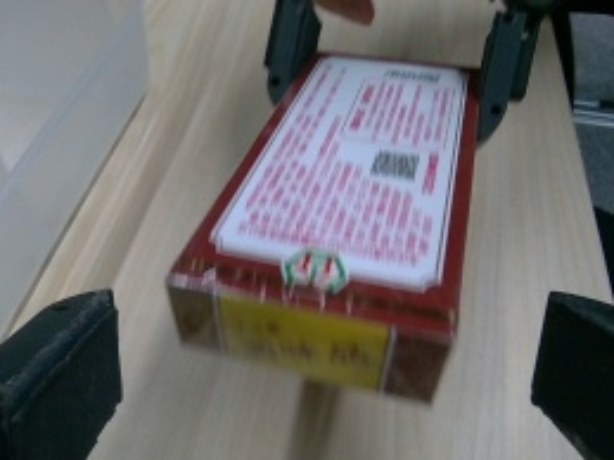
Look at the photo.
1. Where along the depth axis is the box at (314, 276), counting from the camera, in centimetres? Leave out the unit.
10.5
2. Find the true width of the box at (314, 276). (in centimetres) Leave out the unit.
5.6
